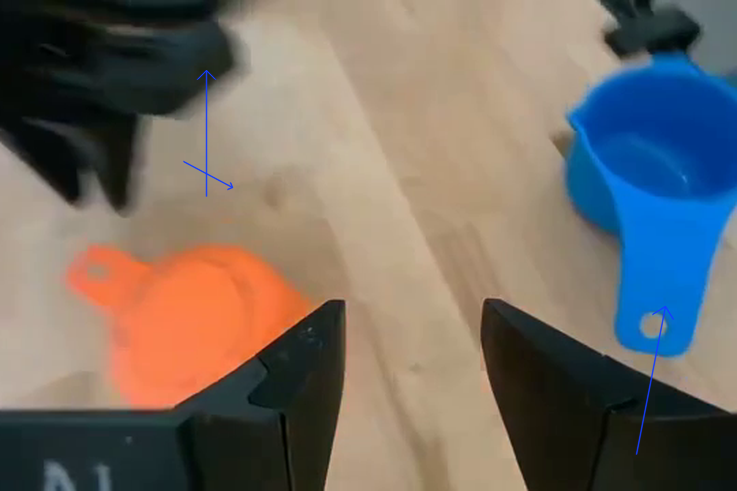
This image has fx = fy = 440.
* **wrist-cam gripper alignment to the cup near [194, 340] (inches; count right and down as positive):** (-3.9, 2.4)
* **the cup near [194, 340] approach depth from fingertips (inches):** 3.6
